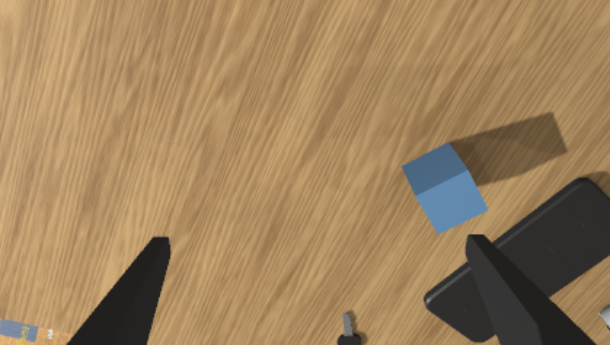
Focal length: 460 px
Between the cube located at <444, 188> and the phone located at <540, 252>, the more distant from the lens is the phone.
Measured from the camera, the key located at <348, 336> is 384 mm away.
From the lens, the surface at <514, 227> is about 334 mm away.
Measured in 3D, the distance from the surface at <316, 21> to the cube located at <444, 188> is 124 mm.
